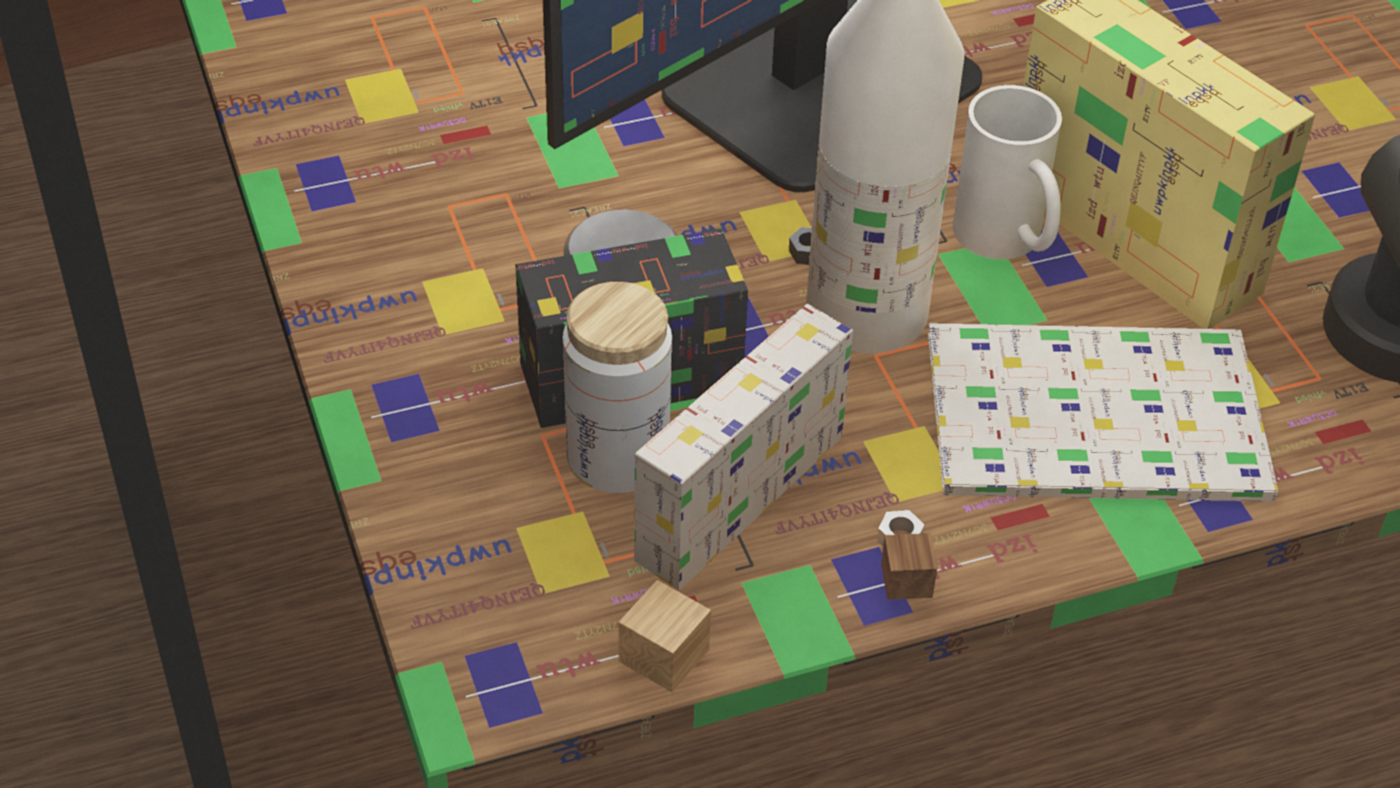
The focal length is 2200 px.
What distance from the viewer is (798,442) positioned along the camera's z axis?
56.46 inches

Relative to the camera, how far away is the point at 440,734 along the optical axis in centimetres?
131.8

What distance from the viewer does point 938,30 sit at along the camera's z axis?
4.518 ft

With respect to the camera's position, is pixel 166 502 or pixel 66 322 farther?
pixel 66 322

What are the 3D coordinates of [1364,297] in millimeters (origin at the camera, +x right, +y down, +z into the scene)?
(468, -68, 1548)

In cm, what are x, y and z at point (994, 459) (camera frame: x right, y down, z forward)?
(19.7, 4.4, 146.7)

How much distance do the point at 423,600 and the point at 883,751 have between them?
3.376 ft

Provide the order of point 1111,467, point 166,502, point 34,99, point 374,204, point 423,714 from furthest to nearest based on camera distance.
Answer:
1. point 166,502
2. point 374,204
3. point 1111,467
4. point 423,714
5. point 34,99

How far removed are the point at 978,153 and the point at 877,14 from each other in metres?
0.221

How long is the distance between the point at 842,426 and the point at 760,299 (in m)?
0.145

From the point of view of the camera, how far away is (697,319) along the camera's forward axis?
57.34 inches

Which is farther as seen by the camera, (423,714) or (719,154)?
(719,154)

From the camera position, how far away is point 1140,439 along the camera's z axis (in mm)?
1483

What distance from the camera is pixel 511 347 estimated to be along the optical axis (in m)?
1.543

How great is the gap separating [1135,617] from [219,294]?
3.920 feet

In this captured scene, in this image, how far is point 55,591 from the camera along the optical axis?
2437 mm

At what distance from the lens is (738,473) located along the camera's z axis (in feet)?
4.532
